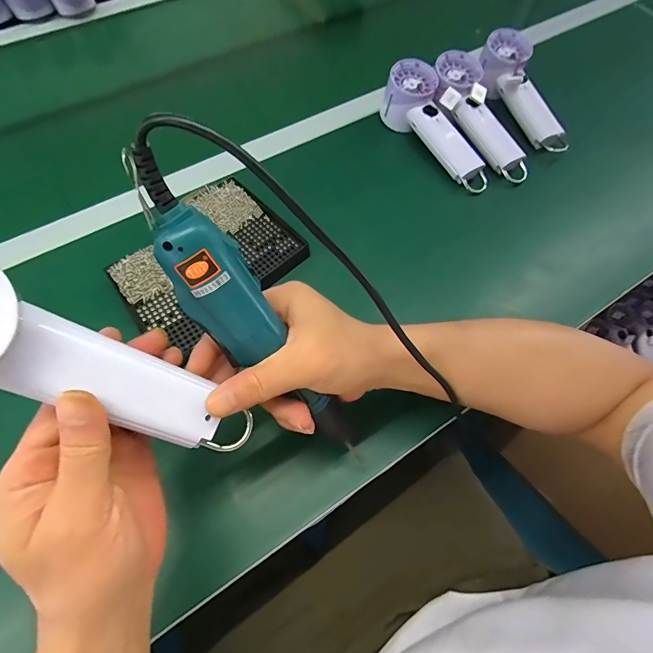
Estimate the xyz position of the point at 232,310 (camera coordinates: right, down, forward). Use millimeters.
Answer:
(-55, -9, 228)

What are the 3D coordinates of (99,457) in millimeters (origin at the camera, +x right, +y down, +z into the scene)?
(-112, 65, 190)

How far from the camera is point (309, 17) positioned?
1332 mm

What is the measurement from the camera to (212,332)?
0.24 m

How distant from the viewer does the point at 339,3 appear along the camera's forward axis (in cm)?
127.9

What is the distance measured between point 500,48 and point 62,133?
2.658 ft

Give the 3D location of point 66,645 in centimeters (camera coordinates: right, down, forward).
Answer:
(-12.4, 15.3, 18.4)

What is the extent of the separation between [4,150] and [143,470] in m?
0.84

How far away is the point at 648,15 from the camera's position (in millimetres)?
742

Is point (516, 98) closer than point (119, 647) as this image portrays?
No

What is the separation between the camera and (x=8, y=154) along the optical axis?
756 millimetres

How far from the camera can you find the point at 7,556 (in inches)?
6.93

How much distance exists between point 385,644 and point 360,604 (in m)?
0.06

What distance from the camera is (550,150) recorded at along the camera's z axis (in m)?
0.52

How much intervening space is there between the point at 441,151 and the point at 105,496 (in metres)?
0.50

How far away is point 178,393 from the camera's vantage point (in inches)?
8.74

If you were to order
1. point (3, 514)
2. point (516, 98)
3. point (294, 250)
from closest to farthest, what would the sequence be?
1. point (3, 514)
2. point (294, 250)
3. point (516, 98)

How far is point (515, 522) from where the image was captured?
991mm

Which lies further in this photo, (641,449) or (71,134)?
(71,134)

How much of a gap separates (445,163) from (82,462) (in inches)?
19.39

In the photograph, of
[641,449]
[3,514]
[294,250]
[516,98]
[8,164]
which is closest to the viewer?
[3,514]

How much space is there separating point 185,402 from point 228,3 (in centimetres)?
145.4
